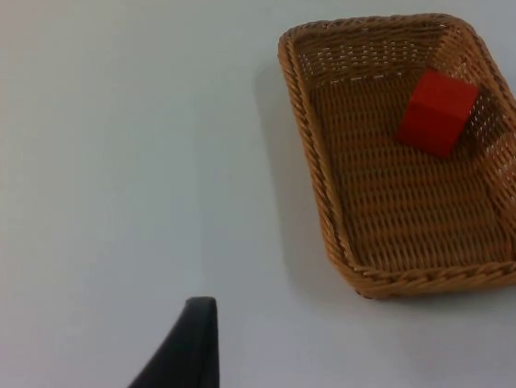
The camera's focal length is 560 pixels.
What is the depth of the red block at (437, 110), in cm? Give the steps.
True size: about 6.9 cm
Edge pixels: (422, 150), (451, 78)
Size in the image = sqrt((451 - 422)^2 + (150 - 78)^2) = 78 px
Distance = focal length * true size / size in the image = 560 * 6.9 / 78 = 49.5 cm
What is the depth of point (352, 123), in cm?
55.8
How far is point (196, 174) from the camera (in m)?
0.530
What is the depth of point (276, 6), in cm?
71.1
